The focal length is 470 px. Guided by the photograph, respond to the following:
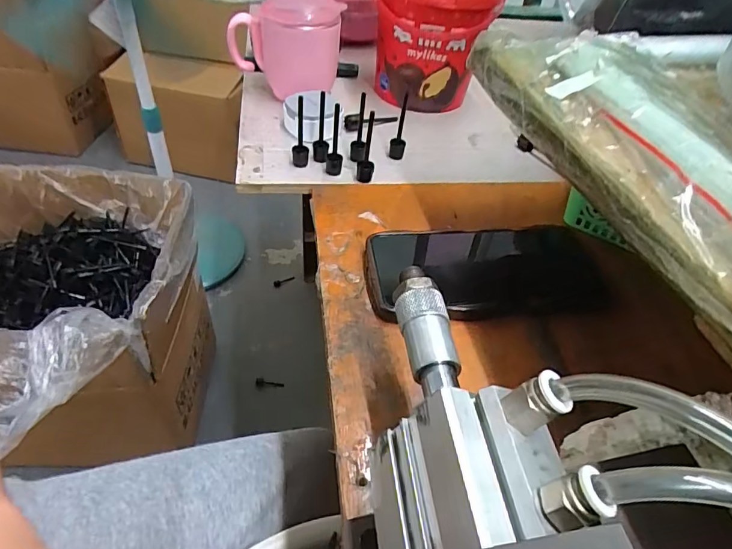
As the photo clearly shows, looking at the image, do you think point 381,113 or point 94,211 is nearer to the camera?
point 381,113

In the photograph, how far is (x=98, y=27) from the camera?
1817 mm

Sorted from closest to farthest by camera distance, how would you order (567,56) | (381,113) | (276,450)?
(567,56), (276,450), (381,113)

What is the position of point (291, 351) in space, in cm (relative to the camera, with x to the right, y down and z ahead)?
(-17.7, 18.3, 111.4)

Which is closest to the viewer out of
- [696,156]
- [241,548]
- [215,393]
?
[696,156]

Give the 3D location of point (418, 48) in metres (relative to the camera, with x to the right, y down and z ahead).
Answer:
(0.053, -0.227, 0.470)

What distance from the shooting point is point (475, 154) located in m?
0.477

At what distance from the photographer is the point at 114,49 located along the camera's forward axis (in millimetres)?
1676

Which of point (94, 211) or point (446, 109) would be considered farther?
point (94, 211)

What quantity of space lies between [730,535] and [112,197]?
0.921m

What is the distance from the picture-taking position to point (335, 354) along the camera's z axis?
11.14 inches

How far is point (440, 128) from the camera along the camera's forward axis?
1.657 feet

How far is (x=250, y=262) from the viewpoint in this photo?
132.0 centimetres

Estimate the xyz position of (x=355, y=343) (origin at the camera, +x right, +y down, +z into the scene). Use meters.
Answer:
(-0.007, 0.043, 0.289)

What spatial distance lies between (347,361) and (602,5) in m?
0.366

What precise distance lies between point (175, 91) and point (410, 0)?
1188 millimetres

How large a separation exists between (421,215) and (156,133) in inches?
35.66

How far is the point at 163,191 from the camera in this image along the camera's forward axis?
32.11 inches

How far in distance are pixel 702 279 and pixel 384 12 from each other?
1.339 feet

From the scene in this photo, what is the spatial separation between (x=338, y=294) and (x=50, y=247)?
70.1 cm

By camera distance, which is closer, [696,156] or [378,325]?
[696,156]

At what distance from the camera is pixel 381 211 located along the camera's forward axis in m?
0.381

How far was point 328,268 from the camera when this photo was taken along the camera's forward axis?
33.1 cm
